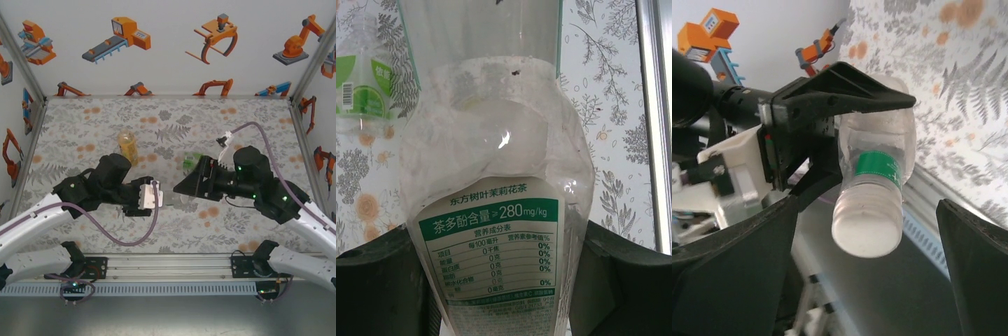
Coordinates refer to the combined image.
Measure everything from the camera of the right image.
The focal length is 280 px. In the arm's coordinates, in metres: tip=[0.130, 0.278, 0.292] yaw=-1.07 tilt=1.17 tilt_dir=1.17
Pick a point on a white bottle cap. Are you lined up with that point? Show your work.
White bottle cap: pixel (867, 231)
Going straight down, the gripper lands at: (865, 202)
Offset right in the picture ≈ 0.002 m
Offset up in the picture ≈ -0.015 m
Picture right, in the arm's axes = (cos(yaw), sin(yaw)) = (cos(-1.07), sin(-1.07)) = (0.480, -0.877)
Picture up, in the arm's axes = (-sin(yaw), cos(yaw)) = (0.877, 0.480)
Move = offset right * picture right + offset up * picture up = 0.002 * (0.480, -0.877) + (-0.015) * (0.877, 0.480) = (-0.012, -0.009) m
Target = tip + move = (0.130, 0.278) + (-0.012, -0.009) = (0.118, 0.269) m
Length of the move = sqrt((-0.012)^2 + (-0.009)^2) = 0.015 m
Lined up (within 0.02 m)? 0.015 < 0.02, so yes
